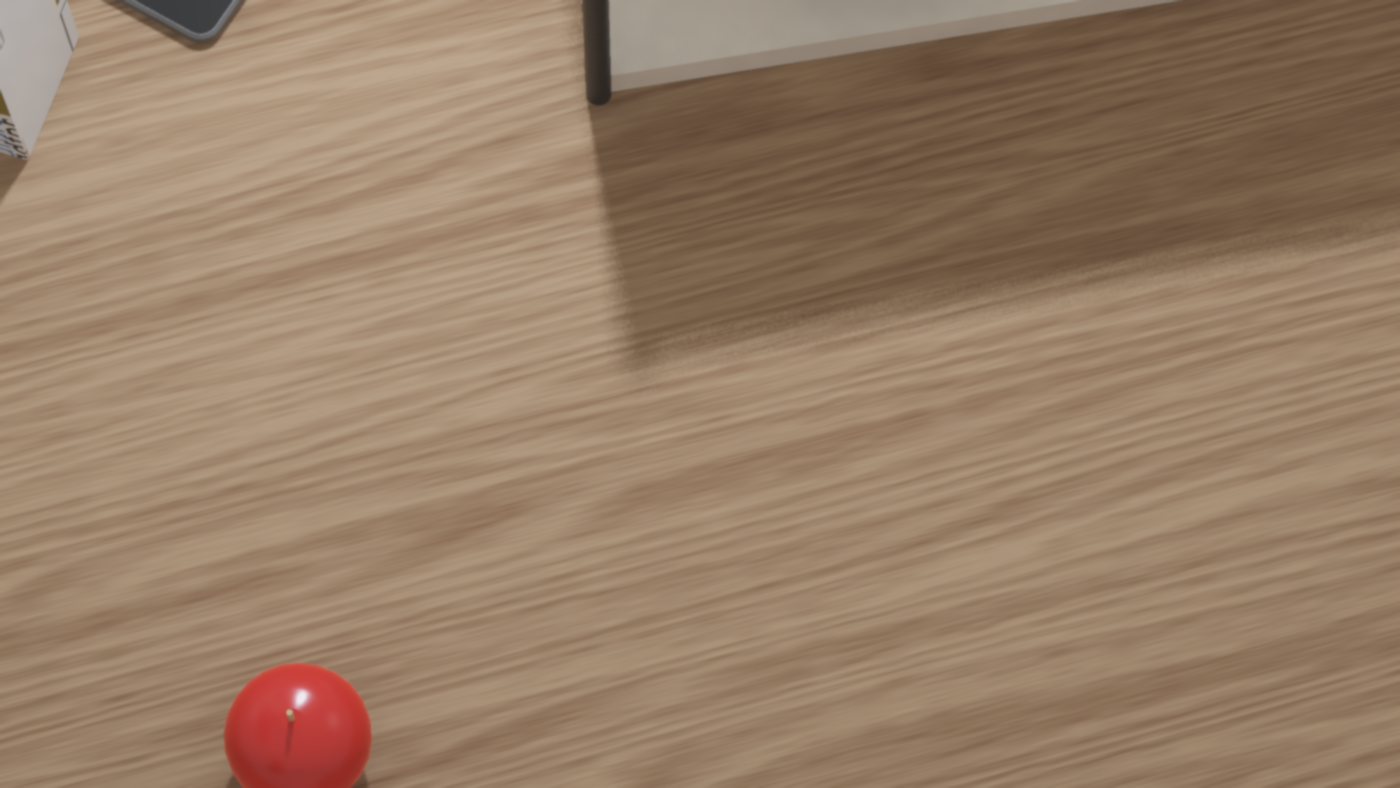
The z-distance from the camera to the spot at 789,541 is 5.5 ft.
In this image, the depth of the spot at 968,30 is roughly 5.8 ft.
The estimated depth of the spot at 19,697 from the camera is 5.4 ft.
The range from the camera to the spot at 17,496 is 5.5 ft.
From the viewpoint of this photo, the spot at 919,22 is 5.8 ft away.
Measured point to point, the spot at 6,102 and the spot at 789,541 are 1.3 ft apart.
